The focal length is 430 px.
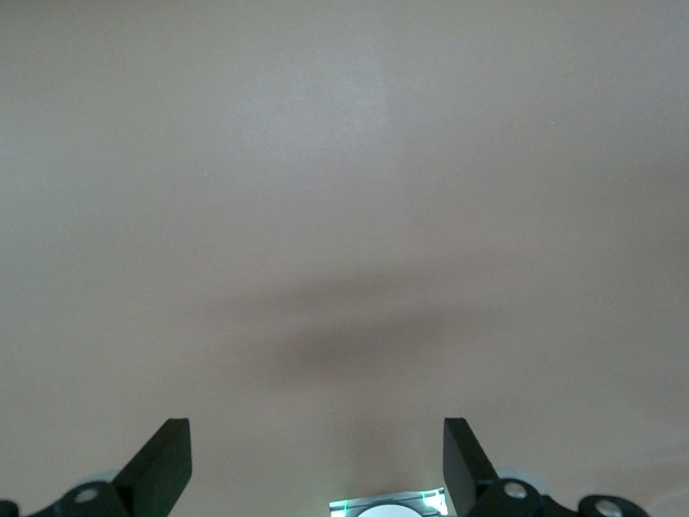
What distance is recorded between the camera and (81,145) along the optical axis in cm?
57.2

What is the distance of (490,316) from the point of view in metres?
0.62

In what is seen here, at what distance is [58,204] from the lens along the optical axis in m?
0.58

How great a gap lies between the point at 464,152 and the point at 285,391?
1.386ft

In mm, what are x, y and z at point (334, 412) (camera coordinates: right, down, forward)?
(-15, 230, 639)

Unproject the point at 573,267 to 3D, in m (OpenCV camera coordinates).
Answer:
(0.322, 0.013, 0.602)

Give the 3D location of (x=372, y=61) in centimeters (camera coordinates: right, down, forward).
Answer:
(3.6, -25.4, 55.4)

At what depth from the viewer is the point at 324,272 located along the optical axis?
23.78 inches

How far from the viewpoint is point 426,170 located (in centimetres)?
57.9

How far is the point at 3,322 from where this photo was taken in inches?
24.08

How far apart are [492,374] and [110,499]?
0.61m

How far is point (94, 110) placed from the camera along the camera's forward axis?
565mm

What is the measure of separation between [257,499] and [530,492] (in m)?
0.67

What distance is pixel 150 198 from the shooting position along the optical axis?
1.916ft

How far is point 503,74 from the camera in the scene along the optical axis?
55.6 cm

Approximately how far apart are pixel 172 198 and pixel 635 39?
0.64 metres

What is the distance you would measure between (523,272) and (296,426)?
1.314 ft

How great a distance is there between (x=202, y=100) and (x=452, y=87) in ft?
1.07
